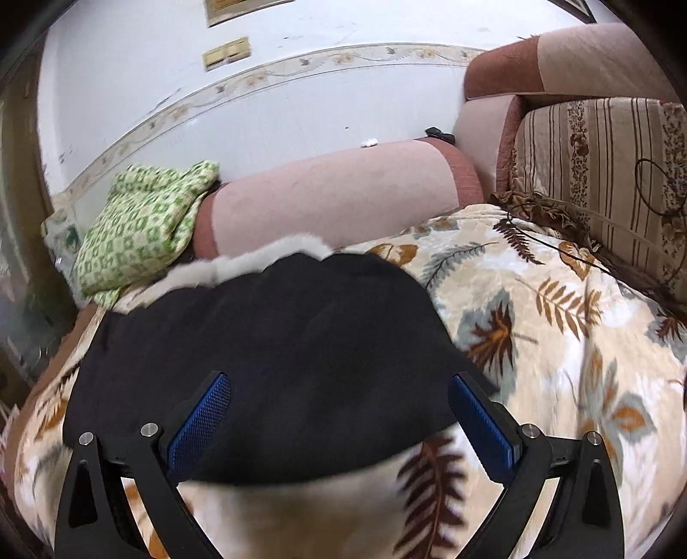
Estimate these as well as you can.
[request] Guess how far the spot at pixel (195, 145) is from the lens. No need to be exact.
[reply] 70 cm.
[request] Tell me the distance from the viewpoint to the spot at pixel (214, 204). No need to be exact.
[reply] 62 cm.
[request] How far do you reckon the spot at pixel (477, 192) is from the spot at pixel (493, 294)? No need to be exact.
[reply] 45 cm.
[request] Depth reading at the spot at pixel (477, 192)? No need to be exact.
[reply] 60 cm.
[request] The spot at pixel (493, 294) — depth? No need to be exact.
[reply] 30 cm.
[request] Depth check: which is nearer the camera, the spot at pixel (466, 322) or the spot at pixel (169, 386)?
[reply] The spot at pixel (169, 386).
